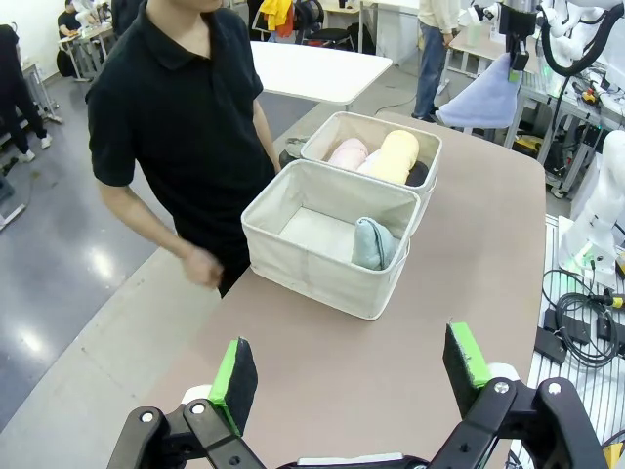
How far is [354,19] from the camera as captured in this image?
3.456 m

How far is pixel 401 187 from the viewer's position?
66.4cm

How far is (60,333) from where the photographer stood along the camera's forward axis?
1.535 m

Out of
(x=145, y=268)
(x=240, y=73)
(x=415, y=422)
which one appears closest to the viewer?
(x=415, y=422)

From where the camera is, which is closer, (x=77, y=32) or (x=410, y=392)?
(x=410, y=392)

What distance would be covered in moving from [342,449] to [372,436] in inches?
2.06

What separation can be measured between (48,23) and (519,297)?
19.133 ft

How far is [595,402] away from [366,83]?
1.350 meters

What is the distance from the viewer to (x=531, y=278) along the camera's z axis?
677 millimetres

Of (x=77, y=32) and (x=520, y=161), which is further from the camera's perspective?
(x=77, y=32)

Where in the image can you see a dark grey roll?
(417, 173)

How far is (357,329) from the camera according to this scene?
0.619m

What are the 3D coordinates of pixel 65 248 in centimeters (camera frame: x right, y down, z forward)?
(-161.3, 6.3, 194.2)

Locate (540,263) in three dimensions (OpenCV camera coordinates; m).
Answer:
(0.534, 0.056, 0.704)

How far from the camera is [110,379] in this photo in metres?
1.376

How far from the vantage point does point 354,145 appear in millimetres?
871

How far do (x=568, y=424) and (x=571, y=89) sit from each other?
270.0 cm

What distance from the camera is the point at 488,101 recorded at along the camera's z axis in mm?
696
